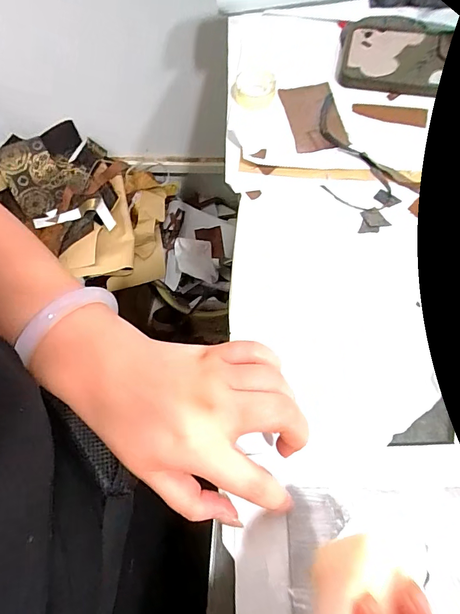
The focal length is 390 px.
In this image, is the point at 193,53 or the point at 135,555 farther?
the point at 193,53

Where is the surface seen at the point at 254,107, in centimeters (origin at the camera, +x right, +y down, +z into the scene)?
(2.5, -20.5, 40.0)

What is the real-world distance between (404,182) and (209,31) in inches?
13.66

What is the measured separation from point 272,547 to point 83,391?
161 millimetres

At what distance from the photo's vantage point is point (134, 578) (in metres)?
0.33

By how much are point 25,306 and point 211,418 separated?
143mm

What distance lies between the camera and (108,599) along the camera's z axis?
29.2cm

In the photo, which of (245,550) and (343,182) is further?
(343,182)

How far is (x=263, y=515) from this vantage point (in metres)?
0.27

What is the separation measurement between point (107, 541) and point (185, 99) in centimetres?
65.2

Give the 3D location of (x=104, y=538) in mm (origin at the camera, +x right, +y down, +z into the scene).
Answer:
(-98, 182, 305)

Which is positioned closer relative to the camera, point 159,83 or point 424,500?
point 424,500

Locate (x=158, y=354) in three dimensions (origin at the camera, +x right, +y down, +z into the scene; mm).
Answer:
(-47, 32, 259)

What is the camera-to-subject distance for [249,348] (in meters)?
0.25

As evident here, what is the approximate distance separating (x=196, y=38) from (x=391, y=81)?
283mm

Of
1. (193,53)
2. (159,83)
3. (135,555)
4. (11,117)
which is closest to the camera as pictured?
(135,555)

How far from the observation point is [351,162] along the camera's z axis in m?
0.36

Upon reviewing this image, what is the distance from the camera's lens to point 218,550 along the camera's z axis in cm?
26.5

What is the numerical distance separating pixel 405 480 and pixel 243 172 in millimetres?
286

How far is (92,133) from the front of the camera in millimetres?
752

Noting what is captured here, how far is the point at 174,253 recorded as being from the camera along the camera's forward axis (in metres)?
0.80

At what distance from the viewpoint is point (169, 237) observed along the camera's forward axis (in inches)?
33.83

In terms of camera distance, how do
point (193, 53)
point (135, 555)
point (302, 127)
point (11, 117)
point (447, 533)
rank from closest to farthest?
point (447, 533) → point (135, 555) → point (302, 127) → point (193, 53) → point (11, 117)
